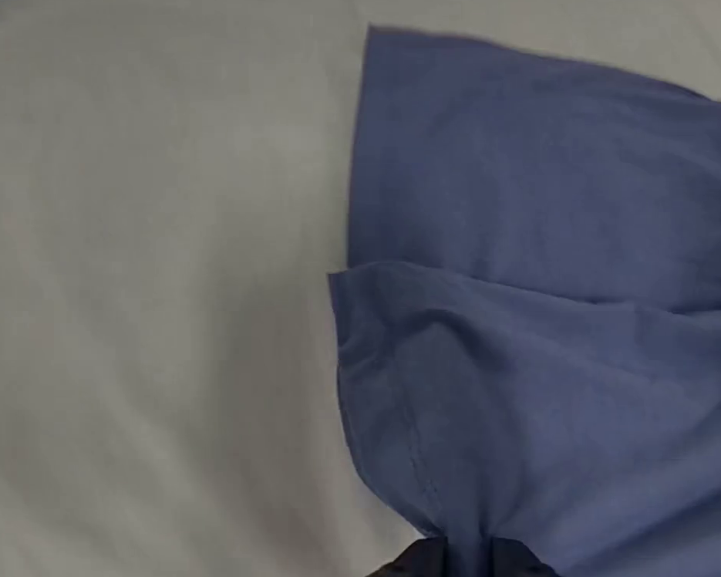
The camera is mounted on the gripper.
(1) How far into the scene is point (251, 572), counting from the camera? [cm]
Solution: 16.2 cm.
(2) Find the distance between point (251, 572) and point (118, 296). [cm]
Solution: 15.6 cm.
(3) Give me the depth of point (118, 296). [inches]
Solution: 8.8 in.
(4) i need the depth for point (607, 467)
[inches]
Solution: 5.5 in.
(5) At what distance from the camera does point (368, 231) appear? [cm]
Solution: 21.3 cm.
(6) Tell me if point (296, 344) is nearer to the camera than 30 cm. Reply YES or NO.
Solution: YES.
